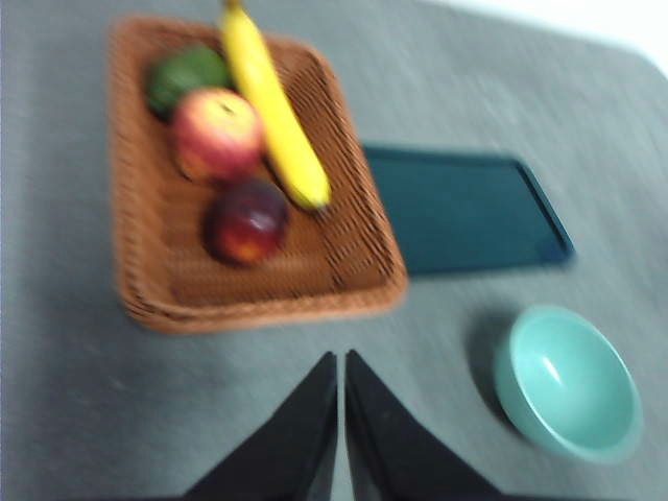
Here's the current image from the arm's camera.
Prompt: Relative to the gripper, how far over to the left or right is the plum?
Response: left by 66 mm

Prompt: Relative to the gripper, how far over to the left or right is the banana?
Response: left by 60 mm

Prompt: Relative to the gripper, how far over to the left or right is the basket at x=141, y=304?
Response: left by 116 mm

Prompt: How much reach is still needed along the approach axis to get level with the plum?
Response: 207 mm

